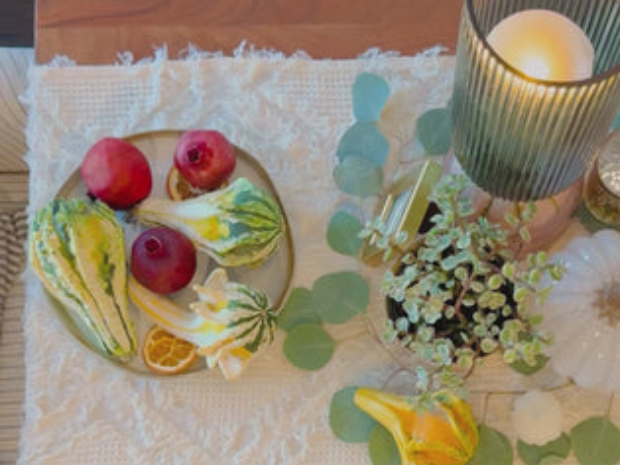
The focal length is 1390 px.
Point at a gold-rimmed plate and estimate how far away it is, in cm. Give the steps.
Location: (245, 274)
Edge pixels: (77, 339), (264, 170)
Apparent size = sqrt((264 - 77)^2 + (339 - 170)^2) = 252 px
True size: about 21.5 cm
Depth = focal length * true size / apparent size = 1390 * 21.5 / 252 = 118.6 cm
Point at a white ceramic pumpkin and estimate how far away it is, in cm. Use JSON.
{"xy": [615, 312], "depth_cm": 111.0}
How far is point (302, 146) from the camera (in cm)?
123.3
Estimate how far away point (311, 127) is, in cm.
123.9
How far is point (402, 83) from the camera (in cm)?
124.4
